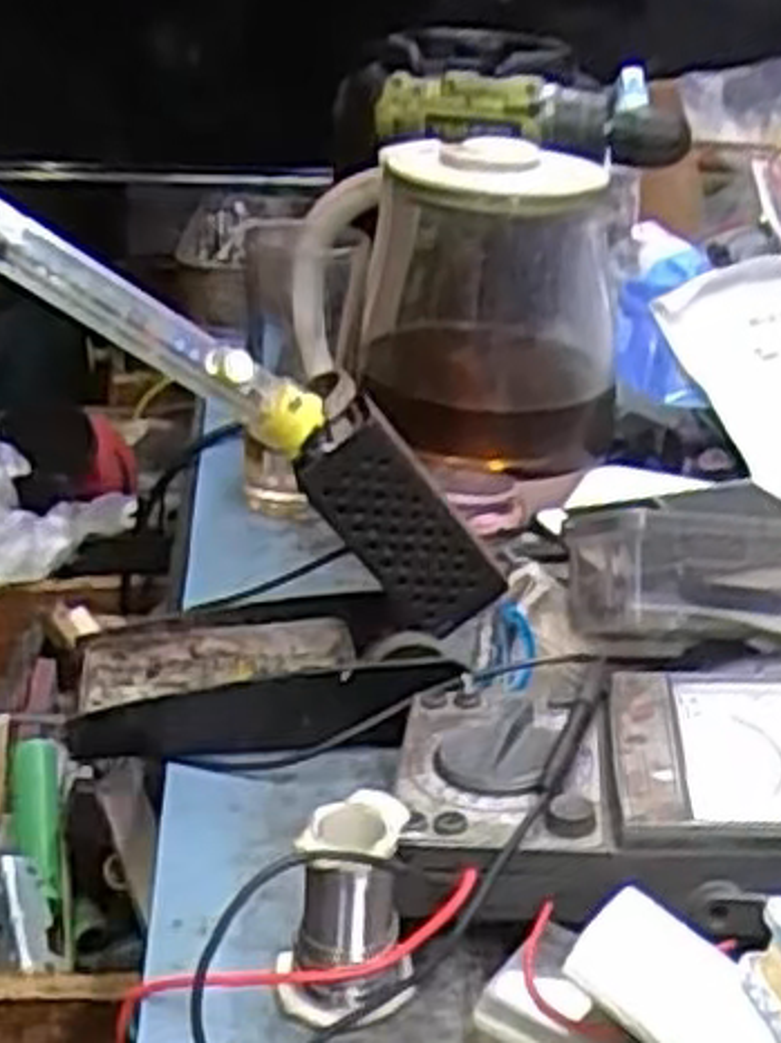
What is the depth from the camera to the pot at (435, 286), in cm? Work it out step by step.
Edges: (471, 136), (471, 470)
Actual span across the view: about 18.4 cm
Span in the image = 470 - 136 = 334 px
Focal length: about 1400 px
Depth = focal length * actual span / span in the image = 1400 * 18.4 / 334 = 77.1 cm
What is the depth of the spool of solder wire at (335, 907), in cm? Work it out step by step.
Edges: (344, 797), (343, 1016)
Actual span across the view: about 7.0 cm
Span in the image = sqrt((344 - 343)^2 + (1016 - 797)^2) = 219 px
Depth = focal length * actual span / span in the image = 1400 * 7.0 / 219 = 44.7 cm
